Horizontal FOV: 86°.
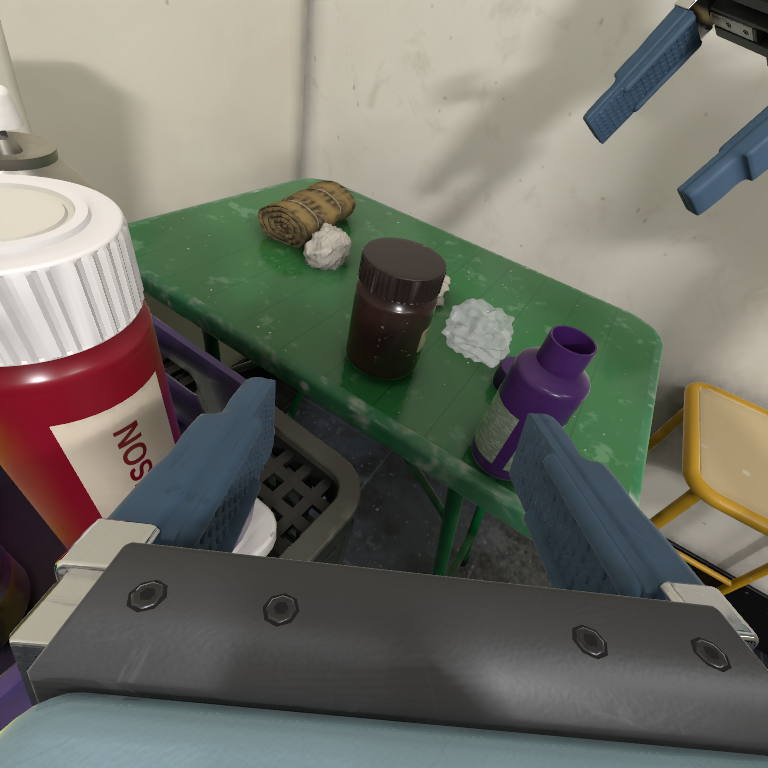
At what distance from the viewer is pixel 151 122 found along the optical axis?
1.827 feet

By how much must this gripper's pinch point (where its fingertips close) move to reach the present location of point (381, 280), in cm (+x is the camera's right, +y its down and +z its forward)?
(-0.7, -9.3, 14.9)

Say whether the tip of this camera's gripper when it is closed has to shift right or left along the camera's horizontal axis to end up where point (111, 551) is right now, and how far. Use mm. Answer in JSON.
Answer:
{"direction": "left", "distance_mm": 51}

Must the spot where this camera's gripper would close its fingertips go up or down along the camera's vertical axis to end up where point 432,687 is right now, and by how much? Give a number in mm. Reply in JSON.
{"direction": "down", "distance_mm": 20}

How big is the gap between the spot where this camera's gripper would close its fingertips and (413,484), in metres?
0.889

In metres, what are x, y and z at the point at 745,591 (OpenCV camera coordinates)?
(0.720, 0.413, 0.815)

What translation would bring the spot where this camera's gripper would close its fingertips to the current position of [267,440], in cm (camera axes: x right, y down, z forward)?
(-4.6, 0.3, -0.9)

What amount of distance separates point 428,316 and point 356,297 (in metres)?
0.060

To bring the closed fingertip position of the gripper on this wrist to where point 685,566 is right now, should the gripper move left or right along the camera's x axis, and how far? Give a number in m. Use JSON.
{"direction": "right", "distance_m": 0.059}

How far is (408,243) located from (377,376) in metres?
0.115

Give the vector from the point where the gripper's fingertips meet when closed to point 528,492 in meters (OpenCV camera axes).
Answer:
(0.044, 0.020, -0.015)

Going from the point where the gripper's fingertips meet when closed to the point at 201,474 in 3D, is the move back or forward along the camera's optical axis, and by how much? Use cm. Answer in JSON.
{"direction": "back", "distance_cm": 5.9}

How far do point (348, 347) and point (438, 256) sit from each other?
0.110m

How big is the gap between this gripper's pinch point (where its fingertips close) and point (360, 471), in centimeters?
87.9

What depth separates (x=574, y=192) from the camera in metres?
0.617

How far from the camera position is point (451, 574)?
76.2 cm

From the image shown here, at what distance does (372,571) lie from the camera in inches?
2.49

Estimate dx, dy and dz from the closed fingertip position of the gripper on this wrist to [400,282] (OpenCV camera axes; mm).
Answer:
(7, -91, 145)

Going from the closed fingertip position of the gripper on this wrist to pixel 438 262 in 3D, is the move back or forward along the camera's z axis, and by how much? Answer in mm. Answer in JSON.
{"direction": "forward", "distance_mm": 171}

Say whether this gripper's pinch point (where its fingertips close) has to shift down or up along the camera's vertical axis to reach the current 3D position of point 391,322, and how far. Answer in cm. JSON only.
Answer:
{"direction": "up", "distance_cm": 6.5}
